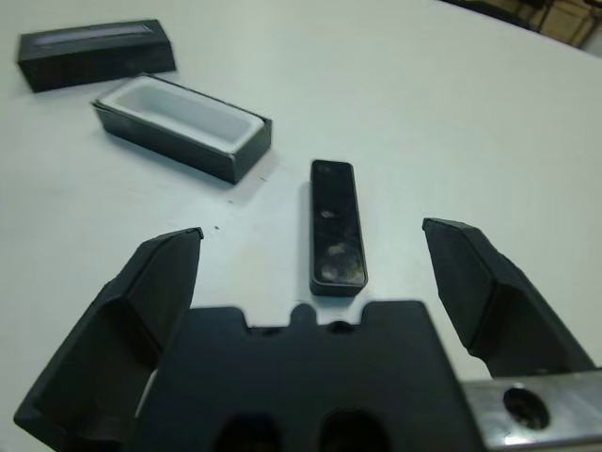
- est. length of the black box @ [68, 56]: 0.11 metres
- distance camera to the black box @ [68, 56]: 0.21 metres
